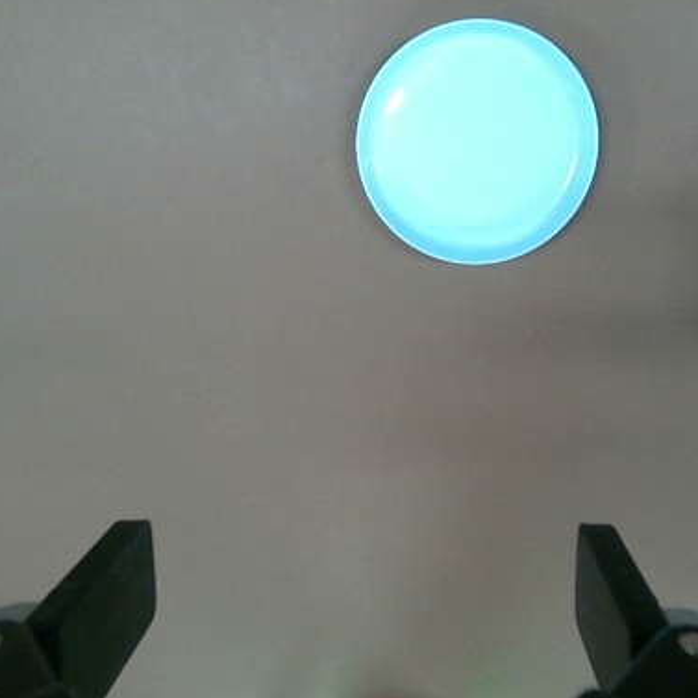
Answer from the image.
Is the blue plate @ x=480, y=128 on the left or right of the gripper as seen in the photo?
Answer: My answer: right.
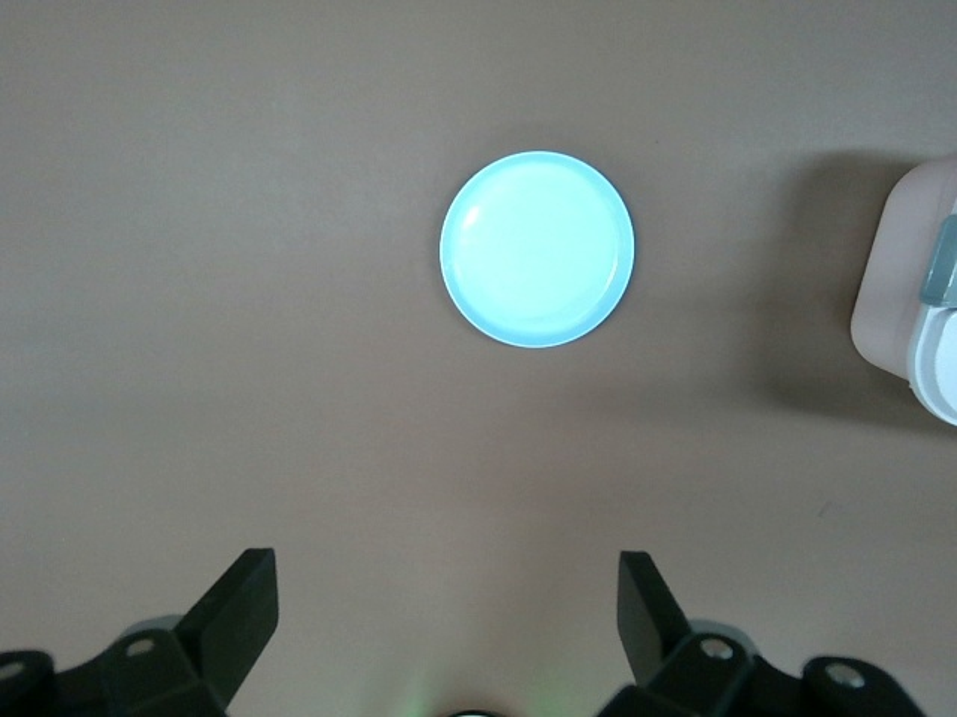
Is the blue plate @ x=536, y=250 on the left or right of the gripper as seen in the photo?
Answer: My answer: right.
